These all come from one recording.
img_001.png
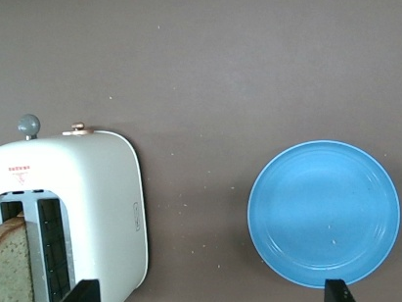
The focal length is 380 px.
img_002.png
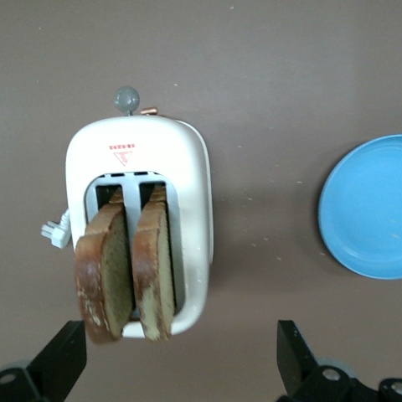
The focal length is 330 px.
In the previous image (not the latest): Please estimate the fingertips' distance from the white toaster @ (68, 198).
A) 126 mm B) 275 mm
B) 275 mm
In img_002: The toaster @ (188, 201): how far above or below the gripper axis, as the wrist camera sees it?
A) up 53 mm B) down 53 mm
A) up 53 mm
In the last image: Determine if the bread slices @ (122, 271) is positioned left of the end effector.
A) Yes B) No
A) Yes
